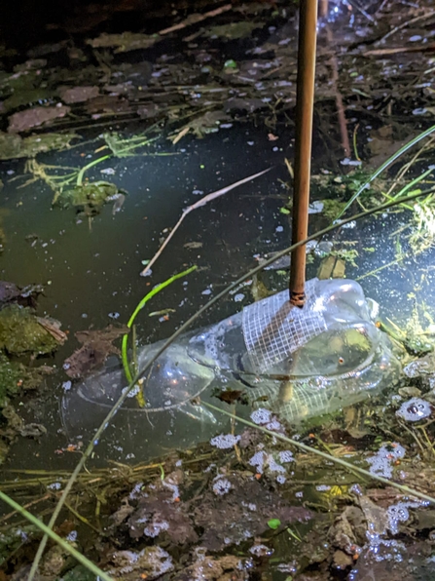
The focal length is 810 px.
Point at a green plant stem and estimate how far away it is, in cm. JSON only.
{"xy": [138, 311], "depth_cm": 73.1}
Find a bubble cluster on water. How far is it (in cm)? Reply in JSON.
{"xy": [385, 459], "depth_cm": 60.7}
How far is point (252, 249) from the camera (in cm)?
77.8
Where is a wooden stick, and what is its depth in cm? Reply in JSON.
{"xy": [195, 208], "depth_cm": 82.7}
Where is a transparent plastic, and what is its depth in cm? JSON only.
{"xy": [252, 364], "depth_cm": 66.3}
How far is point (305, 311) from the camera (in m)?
0.648
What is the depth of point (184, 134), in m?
0.922
